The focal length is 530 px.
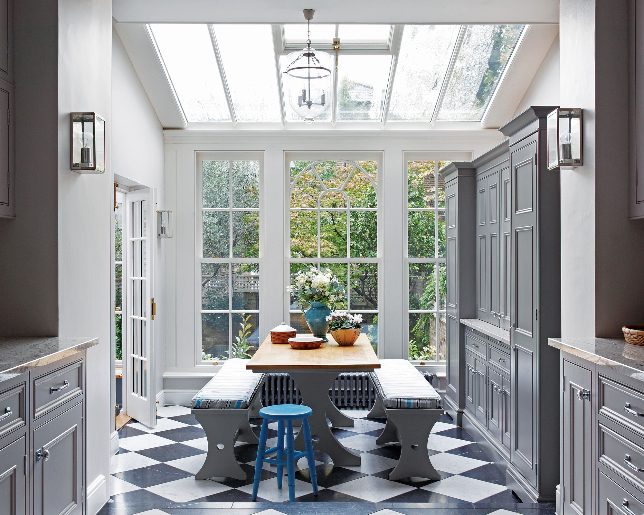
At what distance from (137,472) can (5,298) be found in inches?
67.7

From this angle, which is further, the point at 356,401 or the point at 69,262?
the point at 356,401

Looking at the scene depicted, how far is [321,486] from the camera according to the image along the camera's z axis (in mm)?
3422

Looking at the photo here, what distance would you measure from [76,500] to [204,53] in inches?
141

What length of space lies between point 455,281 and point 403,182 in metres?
1.23

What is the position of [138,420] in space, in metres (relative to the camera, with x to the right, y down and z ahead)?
(-1.65, 1.47, 4.79)

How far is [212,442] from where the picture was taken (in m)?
3.56

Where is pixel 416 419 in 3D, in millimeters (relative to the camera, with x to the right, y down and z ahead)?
(634, 1082, 3547)

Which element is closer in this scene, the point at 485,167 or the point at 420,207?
the point at 485,167

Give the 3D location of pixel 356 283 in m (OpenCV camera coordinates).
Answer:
(0.36, 0.27, 5.54)

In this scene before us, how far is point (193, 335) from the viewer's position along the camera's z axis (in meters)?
5.41

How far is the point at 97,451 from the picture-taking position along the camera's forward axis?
9.84 ft

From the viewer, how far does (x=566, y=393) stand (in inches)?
102

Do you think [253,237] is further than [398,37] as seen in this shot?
Yes

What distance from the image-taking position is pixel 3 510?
1.89m

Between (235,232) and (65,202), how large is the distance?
9.48 feet

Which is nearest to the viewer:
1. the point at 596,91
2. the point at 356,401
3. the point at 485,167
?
the point at 596,91

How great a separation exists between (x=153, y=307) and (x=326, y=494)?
2.44m

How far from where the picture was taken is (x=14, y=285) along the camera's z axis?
2.58m

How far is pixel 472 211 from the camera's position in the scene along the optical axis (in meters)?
4.70

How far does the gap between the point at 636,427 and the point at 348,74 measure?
3837mm

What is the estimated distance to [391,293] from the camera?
540 cm

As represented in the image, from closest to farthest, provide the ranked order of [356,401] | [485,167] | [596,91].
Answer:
[596,91] < [485,167] < [356,401]
